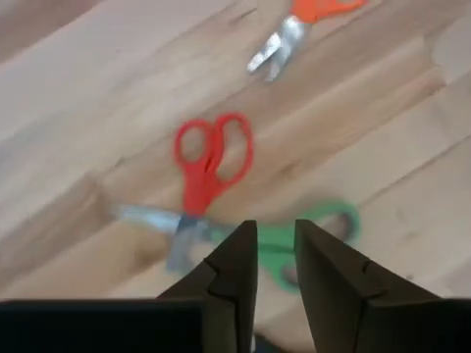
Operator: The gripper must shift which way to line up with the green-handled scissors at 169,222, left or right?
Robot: left
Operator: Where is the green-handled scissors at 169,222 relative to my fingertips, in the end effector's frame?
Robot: left 2.8 inches, down 2.2 inches and forward 4.6 inches
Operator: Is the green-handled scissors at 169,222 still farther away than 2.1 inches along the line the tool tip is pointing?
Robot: yes
